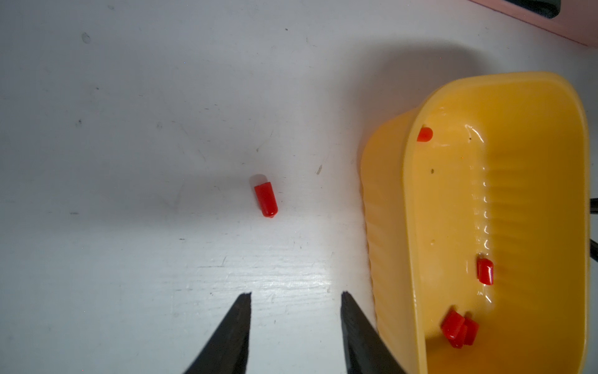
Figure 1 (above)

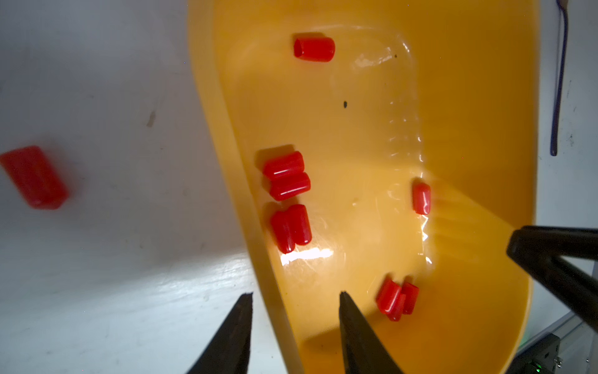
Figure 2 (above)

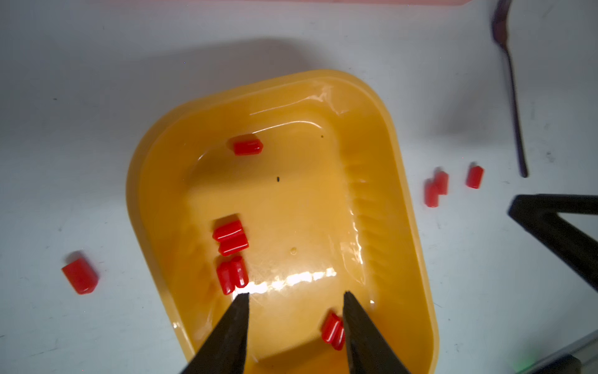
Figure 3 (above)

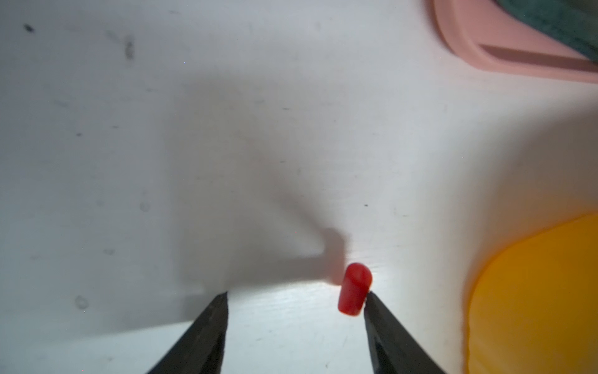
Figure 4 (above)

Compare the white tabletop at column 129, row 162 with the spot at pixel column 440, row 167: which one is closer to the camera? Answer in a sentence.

Measured from the camera, the closer of the white tabletop at column 129, row 162 and the spot at pixel column 440, row 167 is the white tabletop at column 129, row 162.

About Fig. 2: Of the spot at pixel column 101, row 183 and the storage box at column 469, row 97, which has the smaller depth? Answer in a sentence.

Between the spot at pixel column 101, row 183 and the storage box at column 469, row 97, the one closer to the camera is the spot at pixel column 101, row 183.

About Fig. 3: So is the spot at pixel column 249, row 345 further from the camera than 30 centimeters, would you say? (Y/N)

N

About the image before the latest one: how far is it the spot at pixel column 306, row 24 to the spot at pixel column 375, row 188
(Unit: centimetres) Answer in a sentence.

The vector from the spot at pixel column 306, row 24 to the spot at pixel column 375, row 188 has a length of 14.6 centimeters.

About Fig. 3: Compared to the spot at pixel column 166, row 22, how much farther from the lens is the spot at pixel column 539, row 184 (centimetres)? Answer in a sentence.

The range offset of the spot at pixel column 539, row 184 beyond the spot at pixel column 166, row 22 is 12.1 centimeters.

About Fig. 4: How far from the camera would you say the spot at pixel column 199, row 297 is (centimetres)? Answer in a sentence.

The camera is separated from the spot at pixel column 199, row 297 by 8.4 centimeters.

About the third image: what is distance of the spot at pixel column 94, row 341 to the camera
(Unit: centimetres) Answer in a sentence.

The spot at pixel column 94, row 341 has a depth from the camera of 16.2 centimeters.

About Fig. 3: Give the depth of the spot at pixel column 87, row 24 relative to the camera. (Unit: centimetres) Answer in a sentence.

The depth at the spot at pixel column 87, row 24 is 14.6 centimeters.

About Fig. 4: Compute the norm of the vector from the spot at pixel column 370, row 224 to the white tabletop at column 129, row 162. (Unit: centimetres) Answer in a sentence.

Going straight from the spot at pixel column 370, row 224 to the white tabletop at column 129, row 162 covers 9.4 centimeters.

